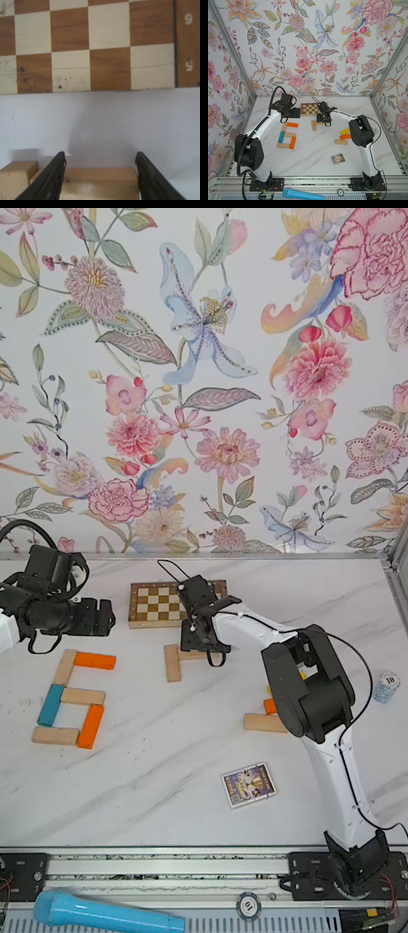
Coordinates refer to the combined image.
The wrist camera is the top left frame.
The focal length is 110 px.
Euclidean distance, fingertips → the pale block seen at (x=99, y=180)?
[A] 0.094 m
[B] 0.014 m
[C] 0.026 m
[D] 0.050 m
[B]
